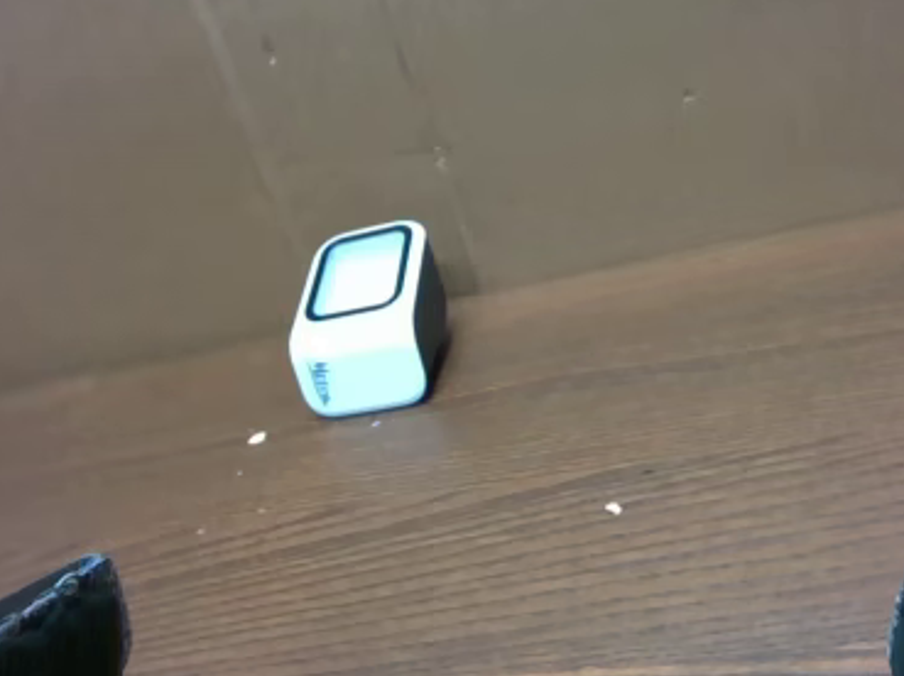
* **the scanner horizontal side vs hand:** left
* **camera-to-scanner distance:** 20 inches
